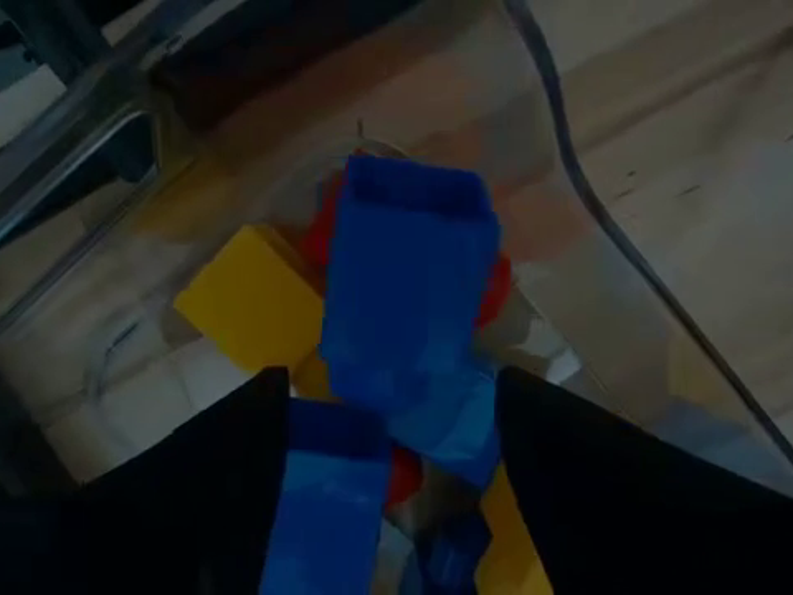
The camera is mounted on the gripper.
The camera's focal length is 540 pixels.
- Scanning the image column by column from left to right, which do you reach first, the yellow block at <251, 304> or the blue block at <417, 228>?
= the yellow block
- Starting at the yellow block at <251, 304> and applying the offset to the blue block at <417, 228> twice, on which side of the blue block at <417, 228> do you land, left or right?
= right
